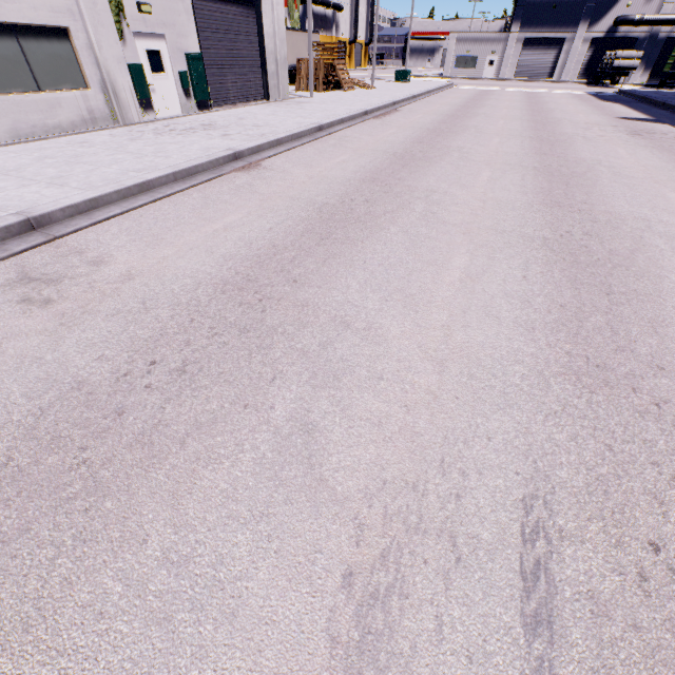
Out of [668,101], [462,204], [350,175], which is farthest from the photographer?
[668,101]

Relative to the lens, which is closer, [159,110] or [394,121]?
[159,110]

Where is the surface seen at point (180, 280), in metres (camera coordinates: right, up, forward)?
(-1.91, 0.70, 4.12)

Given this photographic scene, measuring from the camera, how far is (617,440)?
2.48m

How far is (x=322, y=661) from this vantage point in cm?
154

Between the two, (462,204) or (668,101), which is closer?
(462,204)

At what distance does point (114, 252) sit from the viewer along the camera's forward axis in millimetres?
4660

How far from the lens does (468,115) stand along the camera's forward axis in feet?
55.5

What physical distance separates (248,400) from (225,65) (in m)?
19.2

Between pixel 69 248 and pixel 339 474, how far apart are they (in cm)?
501

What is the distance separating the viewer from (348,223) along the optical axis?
18.5 feet

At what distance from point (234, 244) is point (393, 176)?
4.75 metres

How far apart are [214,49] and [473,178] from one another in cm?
1448

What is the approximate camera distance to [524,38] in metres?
45.9

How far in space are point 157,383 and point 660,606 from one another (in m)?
3.49

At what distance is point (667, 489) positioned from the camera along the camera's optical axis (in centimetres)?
220

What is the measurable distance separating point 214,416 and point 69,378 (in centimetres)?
138

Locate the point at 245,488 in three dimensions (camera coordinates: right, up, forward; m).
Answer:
(-0.59, -0.97, 2.15)

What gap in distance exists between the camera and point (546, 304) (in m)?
3.85

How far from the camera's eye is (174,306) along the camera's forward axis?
3.69 meters

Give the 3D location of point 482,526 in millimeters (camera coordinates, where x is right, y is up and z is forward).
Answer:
(860, -1123, 2002)

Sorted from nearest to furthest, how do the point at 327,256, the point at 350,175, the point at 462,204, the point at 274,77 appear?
the point at 327,256
the point at 462,204
the point at 350,175
the point at 274,77

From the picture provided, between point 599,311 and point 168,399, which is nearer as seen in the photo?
point 168,399
